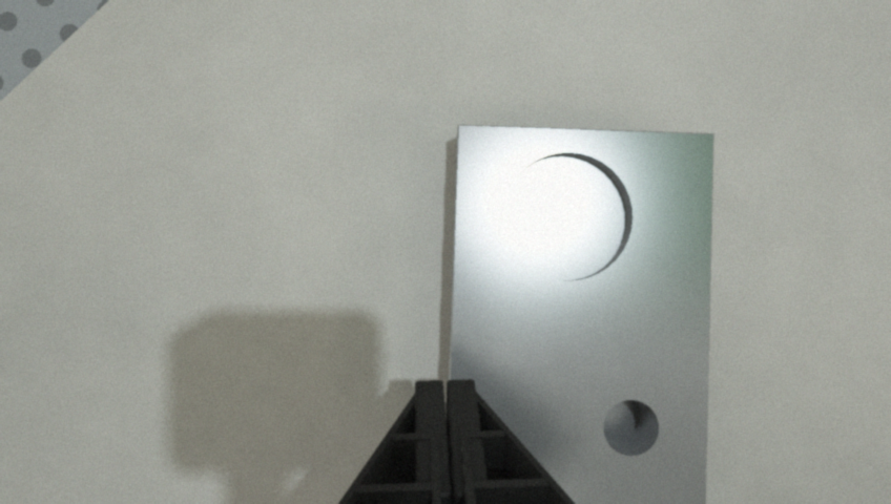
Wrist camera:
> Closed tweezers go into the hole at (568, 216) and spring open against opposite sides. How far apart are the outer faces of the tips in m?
Approx. 0.04 m
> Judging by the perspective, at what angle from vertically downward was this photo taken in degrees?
Approx. 2°
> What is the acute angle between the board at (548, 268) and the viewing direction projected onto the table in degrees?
Approx. 1°
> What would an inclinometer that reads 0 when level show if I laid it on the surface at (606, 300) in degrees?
Approx. 0°
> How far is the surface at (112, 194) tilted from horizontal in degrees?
Approx. 0°
